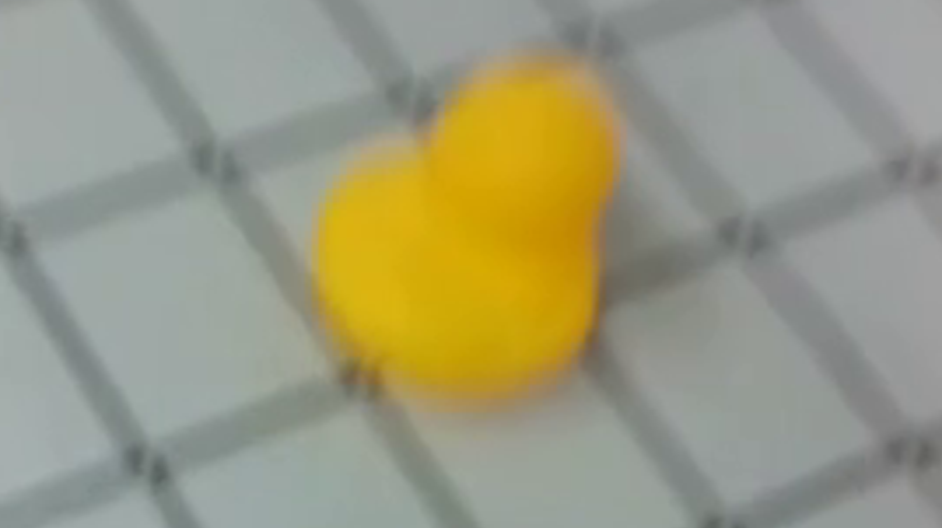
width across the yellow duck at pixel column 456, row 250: 52 mm
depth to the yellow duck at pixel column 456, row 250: 393 mm
